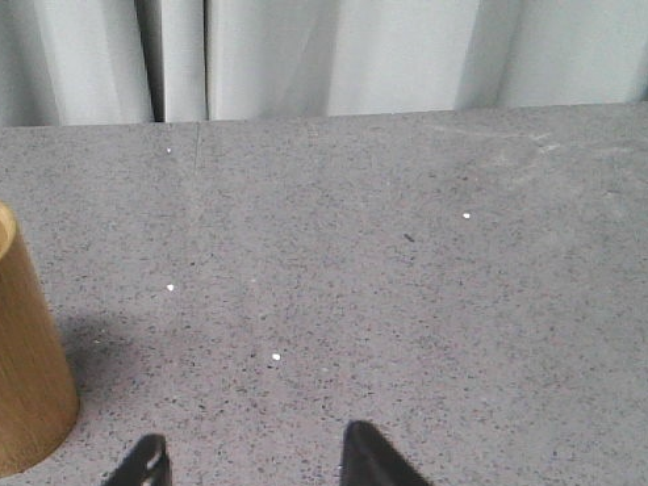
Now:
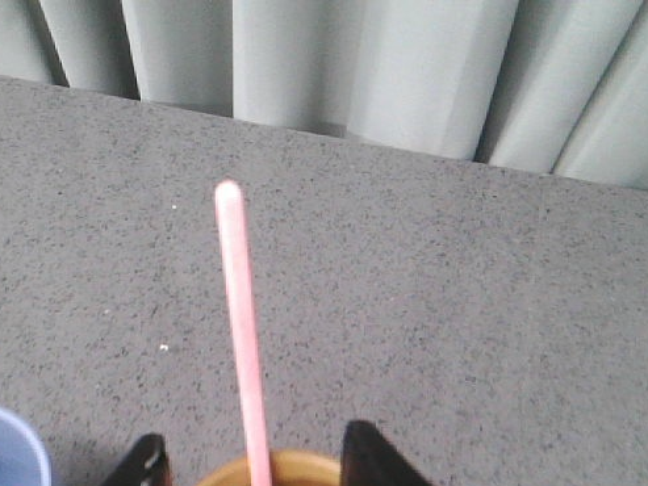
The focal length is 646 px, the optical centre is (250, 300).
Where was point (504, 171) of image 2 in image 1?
[171, 124]
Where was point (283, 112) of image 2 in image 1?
out of view
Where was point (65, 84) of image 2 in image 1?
out of view
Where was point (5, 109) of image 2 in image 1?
out of view
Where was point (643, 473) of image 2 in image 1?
[270, 263]
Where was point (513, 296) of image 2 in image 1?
[180, 190]
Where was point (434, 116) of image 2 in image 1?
[106, 91]
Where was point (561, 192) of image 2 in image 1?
[212, 128]
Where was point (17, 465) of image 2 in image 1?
out of view
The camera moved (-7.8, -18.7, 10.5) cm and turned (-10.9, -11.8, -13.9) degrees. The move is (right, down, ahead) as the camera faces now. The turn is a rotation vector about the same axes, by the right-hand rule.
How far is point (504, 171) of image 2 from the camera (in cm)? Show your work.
Same point in image 1: (171, 124)
Lens distortion: small
With the camera's turn undone = (171, 124) rotated by (10.9, 11.8, 13.9) degrees = (367, -16)
Parallax in y = -16 - 171 = -187 px
Pixels from centre = -16 - 300 = -316 px
Depth = (focal length * move down - pixels from centre * move ahead) / parallax = (646 * (-18.7) - (-316) * 10.5) / (-187) = (-12080.2 - (-3318)) / (-187) = -8762.2 / (-187) = 46.9 cm
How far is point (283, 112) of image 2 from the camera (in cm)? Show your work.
Same point in image 1: out of view, so can't triangulate
Estimated depth: about 50.2 cm
